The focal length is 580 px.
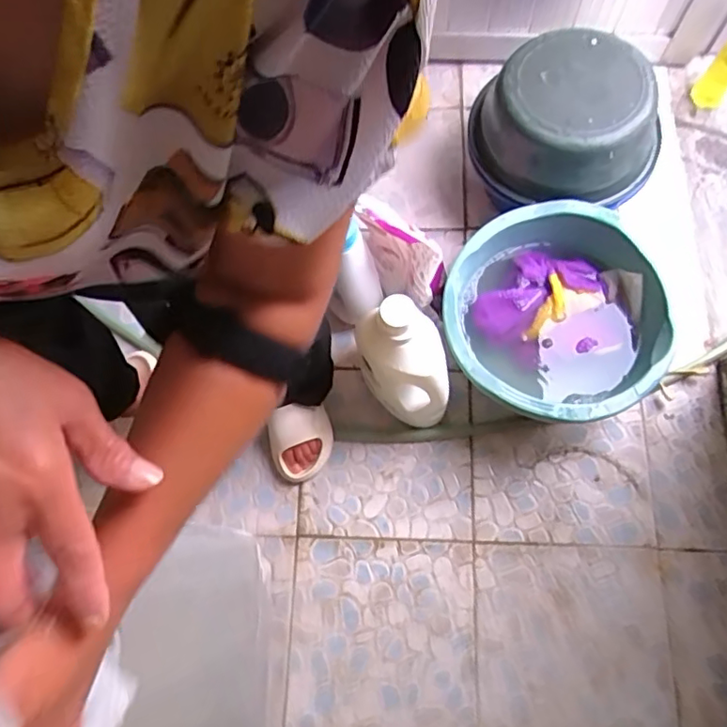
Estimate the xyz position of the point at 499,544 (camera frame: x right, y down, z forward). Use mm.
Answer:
(223, 297, 951)

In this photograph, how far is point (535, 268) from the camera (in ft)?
3.299

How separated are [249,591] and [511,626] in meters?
0.417

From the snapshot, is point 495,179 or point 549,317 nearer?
point 549,317

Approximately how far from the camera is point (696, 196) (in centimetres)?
116.4

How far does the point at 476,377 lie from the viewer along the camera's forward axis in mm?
895

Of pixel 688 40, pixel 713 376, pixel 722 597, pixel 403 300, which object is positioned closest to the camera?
pixel 403 300

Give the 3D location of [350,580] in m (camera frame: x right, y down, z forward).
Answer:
(-0.021, 0.353, 0.944)

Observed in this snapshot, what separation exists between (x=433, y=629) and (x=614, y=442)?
1.432 ft

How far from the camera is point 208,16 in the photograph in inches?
6.75

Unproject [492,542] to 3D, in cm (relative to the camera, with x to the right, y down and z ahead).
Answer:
(21.3, 29.5, 95.3)

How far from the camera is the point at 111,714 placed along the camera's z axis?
38.5cm

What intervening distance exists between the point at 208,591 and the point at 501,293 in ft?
2.196

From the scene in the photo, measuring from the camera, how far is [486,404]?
100.5cm

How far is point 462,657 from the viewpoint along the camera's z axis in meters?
0.900

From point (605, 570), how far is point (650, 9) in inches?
43.84

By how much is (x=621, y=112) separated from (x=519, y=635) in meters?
0.852

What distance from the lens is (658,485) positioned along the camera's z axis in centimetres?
97.8

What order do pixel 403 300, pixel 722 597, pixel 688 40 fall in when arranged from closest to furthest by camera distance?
pixel 403 300 → pixel 722 597 → pixel 688 40

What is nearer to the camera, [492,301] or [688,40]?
[492,301]

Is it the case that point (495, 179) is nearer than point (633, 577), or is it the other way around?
point (633, 577)

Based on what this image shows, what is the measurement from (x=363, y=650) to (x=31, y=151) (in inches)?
35.17

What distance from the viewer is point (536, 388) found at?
926mm
